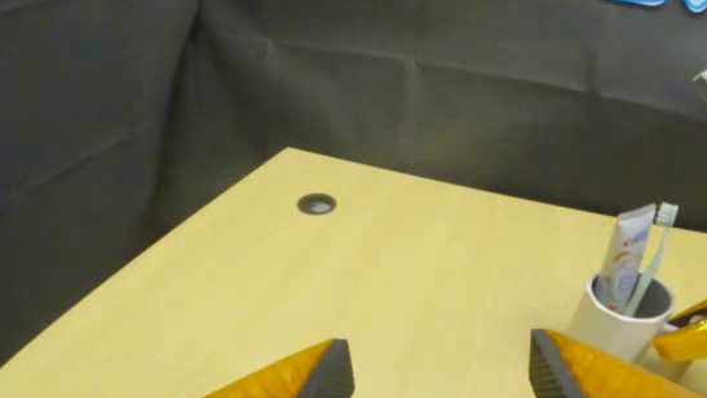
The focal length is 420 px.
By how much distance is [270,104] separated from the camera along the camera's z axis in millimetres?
942

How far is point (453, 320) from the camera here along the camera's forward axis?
0.451 meters

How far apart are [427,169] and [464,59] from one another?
269 millimetres

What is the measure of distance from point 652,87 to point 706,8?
0.696 feet

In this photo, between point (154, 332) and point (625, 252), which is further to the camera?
point (154, 332)

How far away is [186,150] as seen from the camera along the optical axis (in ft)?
3.456

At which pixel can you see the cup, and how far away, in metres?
[621, 320], 0.288 metres

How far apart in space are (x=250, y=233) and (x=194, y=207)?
0.661 m

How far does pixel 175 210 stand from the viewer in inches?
41.94

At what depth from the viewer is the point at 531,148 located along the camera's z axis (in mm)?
732

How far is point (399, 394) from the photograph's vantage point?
357mm

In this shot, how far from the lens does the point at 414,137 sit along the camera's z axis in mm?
829

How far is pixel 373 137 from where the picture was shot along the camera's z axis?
0.868 m

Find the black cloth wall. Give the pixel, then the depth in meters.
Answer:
[121,11], 0.696 meters

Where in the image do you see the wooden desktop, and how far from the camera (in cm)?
[383, 297], 48.0 cm

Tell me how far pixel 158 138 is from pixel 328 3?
54.1 cm

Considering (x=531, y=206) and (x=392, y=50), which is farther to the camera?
(x=392, y=50)

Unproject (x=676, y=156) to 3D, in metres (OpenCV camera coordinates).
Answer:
(0.593, -0.076, 0.590)

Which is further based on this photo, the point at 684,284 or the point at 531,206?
the point at 531,206

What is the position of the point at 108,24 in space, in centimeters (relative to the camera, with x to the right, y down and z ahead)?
(-53.8, -38.3, 68.1)
